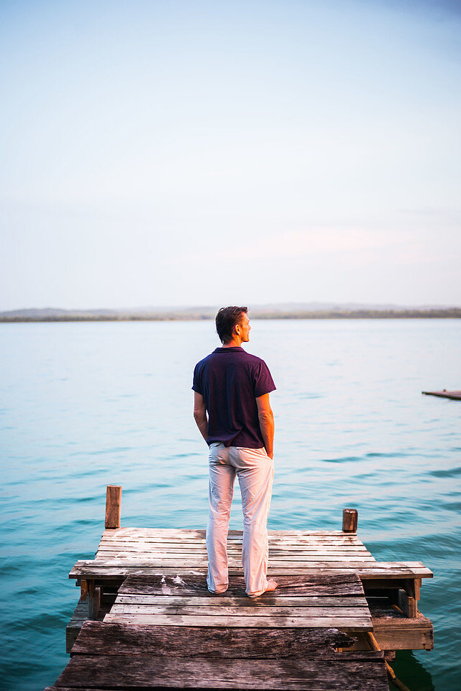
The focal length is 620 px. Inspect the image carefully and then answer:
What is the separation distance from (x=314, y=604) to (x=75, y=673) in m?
2.07

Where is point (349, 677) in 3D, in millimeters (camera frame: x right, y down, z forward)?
(845, 2346, 4417)

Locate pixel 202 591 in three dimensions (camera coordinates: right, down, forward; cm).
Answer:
(-25, 221, 559)

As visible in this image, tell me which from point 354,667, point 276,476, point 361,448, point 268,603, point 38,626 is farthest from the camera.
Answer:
point 361,448

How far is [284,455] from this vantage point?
19041 mm

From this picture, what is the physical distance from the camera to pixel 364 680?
4378 millimetres

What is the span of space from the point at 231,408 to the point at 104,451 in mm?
15801

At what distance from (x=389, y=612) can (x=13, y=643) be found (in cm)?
446

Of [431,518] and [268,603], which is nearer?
[268,603]

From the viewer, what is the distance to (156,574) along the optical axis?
5.94 meters

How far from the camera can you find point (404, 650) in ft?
23.7

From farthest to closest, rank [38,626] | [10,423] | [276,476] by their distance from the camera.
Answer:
[10,423] → [276,476] → [38,626]

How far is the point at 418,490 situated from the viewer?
14.8m

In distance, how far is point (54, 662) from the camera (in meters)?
7.10

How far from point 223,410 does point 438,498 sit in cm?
1027

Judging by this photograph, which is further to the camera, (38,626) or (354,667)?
(38,626)

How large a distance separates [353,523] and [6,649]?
433 cm

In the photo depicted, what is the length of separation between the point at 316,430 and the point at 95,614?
17456 millimetres

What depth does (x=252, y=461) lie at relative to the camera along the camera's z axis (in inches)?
205

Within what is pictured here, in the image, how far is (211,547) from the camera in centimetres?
540

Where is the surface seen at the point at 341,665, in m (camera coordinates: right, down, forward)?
(0.82, 2.35, 4.57)

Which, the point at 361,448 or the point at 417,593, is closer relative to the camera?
the point at 417,593

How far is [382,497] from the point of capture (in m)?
14.1
